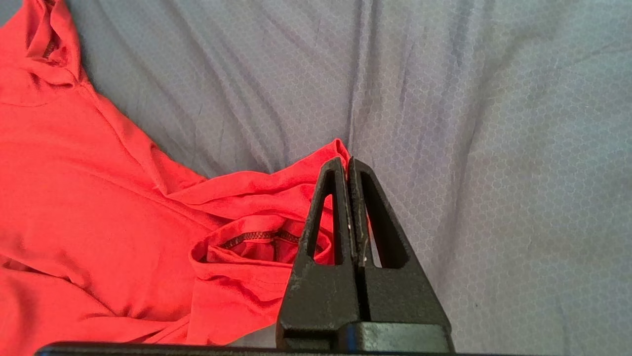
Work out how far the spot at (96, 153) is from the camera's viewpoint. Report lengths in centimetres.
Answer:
36.2
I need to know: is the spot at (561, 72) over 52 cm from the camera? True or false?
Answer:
False
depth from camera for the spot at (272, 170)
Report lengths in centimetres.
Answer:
32.6
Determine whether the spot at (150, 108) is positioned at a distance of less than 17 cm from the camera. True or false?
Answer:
False
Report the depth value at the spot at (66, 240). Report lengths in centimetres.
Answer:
35.0
